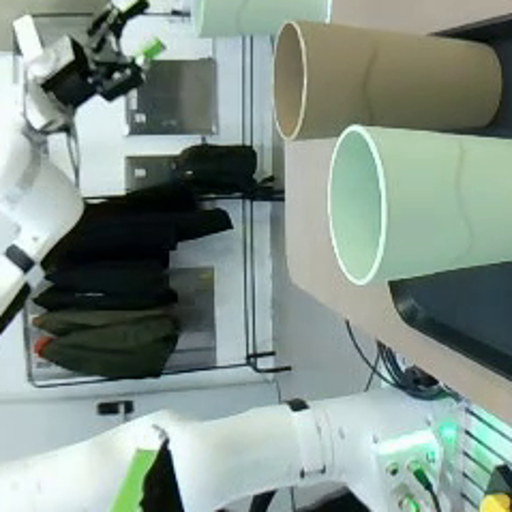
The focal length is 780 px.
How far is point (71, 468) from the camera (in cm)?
86.8
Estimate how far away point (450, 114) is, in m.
0.559
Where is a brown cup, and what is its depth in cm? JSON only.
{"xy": [339, 76], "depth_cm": 50.7}
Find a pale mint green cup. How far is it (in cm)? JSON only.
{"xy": [420, 200], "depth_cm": 39.2}
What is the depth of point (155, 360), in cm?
408.3
